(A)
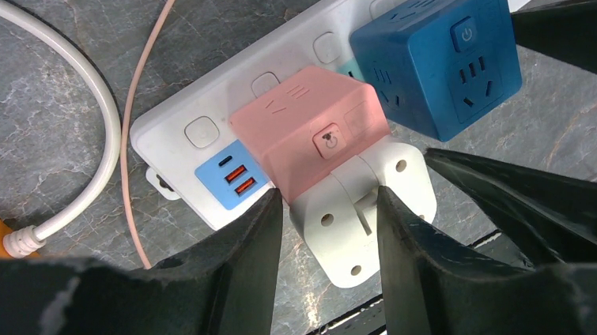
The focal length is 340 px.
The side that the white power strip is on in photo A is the left.
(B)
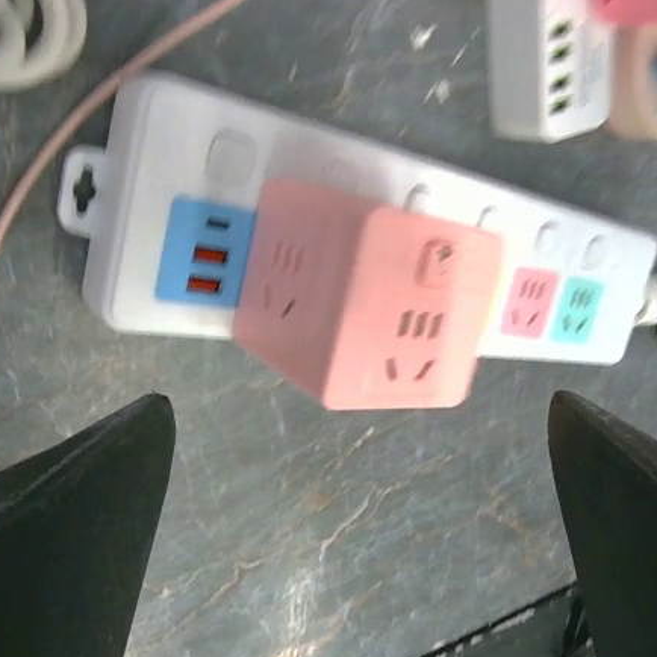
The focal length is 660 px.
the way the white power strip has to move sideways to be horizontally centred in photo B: left.
